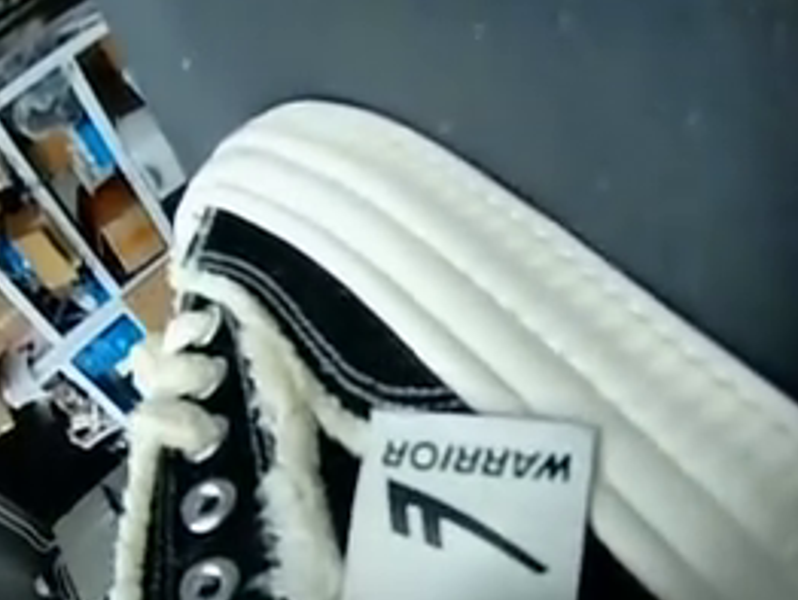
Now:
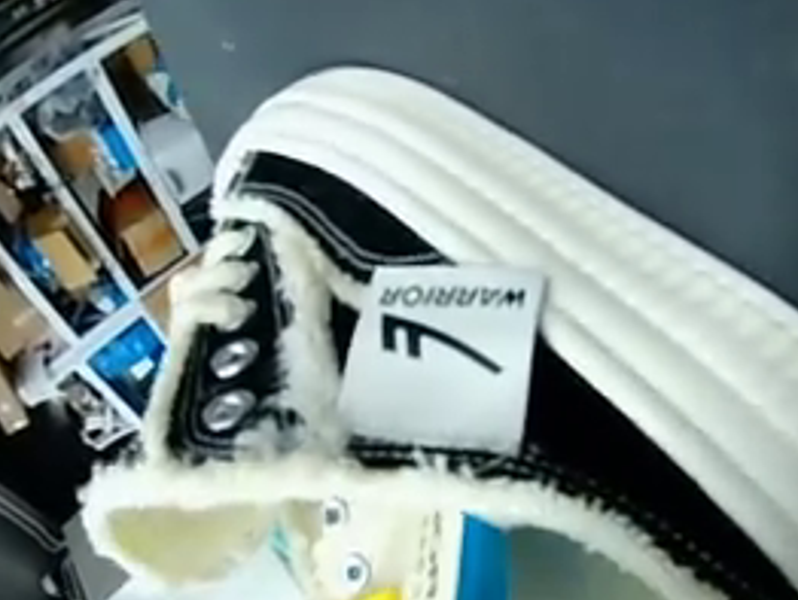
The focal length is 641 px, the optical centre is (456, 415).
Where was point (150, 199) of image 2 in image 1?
[130, 194]
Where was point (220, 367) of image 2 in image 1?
[193, 517]
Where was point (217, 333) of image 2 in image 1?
[185, 464]
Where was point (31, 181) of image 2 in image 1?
[9, 181]
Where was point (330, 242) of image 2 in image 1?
[310, 349]
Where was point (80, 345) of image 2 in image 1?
[63, 344]
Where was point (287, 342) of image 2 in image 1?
[271, 494]
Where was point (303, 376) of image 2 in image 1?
[295, 550]
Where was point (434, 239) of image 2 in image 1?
[445, 369]
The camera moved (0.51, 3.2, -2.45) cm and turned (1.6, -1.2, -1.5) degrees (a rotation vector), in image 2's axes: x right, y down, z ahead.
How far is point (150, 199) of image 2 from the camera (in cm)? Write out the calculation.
In image 1: (130, 194)
Lens distortion: too large to triangulate
Depth ~ 252.9 cm
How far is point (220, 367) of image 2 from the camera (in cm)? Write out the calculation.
In image 1: (193, 517)
Lens distortion: too large to triangulate
Depth ~ 13.7 cm
